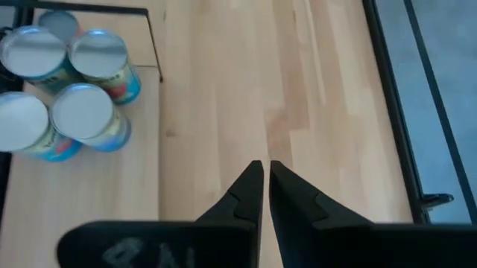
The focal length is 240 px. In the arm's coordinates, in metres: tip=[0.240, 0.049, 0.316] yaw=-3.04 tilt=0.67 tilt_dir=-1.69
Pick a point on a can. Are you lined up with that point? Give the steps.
Can: pixel (98, 49)
Where the gripper would land if lowered vertically: (212, 198)
Error right in the picture ≈ -0.161 m
Error up in the picture ≈ 0.176 m
Picture right, in the arm's axes = (cos(yaw), sin(yaw)) = (cos(-3.04), sin(-3.04)) = (-0.995, -0.101)
Picture up, in the arm's axes = (-sin(yaw), cos(yaw)) = (0.101, -0.995)
Move = error right × picture right + error up × picture up = -0.161 × (-0.995, -0.101) + 0.176 × (0.101, -0.995) = (0.178, -0.159) m
Target = tip + move = (0.240, 0.049) + (0.178, -0.159) = (0.418, -0.110) m
Distance to move = √(0.178² + (-0.159)²) = 0.239 m
Lined up (within 0.02 m)? 0.239 ≥ 0.02, so no
